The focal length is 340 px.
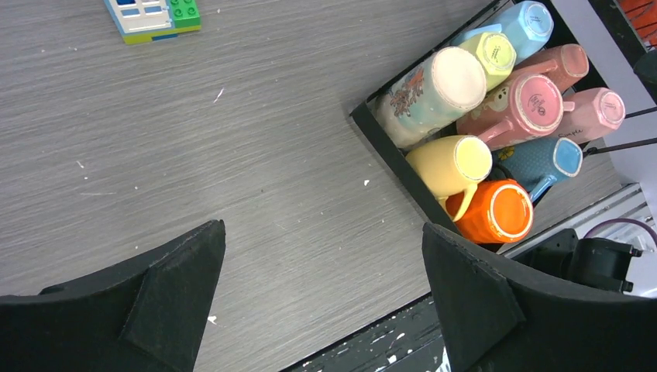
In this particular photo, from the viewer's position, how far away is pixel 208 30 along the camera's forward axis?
0.46m

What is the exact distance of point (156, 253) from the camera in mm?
102

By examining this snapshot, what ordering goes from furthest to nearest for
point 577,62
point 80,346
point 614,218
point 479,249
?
1. point 614,218
2. point 577,62
3. point 479,249
4. point 80,346

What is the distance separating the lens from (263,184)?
458 mm

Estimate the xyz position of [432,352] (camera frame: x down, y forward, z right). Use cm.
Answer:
(24.5, 49.8, 15.6)

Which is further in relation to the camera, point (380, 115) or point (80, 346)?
point (380, 115)

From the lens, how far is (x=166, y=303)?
0.10 metres

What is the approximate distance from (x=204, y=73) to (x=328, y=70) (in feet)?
0.58

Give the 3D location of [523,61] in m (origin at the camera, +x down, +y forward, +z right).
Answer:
(-0.194, 0.507, 0.298)

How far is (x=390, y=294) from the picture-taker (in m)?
0.49

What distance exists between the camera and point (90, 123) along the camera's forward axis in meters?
0.41

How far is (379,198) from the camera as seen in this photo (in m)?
0.50

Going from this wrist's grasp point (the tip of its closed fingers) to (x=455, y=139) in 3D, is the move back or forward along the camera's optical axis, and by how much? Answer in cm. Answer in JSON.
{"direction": "forward", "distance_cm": 25.8}

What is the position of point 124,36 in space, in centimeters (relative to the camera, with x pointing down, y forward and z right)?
(-18.7, 40.9, -25.1)

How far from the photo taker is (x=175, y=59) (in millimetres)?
443

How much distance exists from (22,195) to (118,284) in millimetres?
426

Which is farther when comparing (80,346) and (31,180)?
(31,180)

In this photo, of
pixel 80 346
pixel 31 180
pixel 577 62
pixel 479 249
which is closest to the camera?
pixel 80 346

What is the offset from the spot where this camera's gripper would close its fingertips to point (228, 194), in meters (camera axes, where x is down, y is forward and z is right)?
(-0.009, 0.294, -0.130)

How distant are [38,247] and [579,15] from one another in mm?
960

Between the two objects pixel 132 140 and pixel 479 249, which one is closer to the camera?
pixel 479 249

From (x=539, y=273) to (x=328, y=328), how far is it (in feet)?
1.36

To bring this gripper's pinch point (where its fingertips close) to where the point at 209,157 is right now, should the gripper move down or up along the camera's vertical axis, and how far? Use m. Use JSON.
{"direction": "up", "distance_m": 0.058}

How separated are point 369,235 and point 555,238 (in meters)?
0.35

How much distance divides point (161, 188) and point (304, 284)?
225mm

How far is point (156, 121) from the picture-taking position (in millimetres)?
428

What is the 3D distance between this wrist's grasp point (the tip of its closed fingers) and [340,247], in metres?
0.34
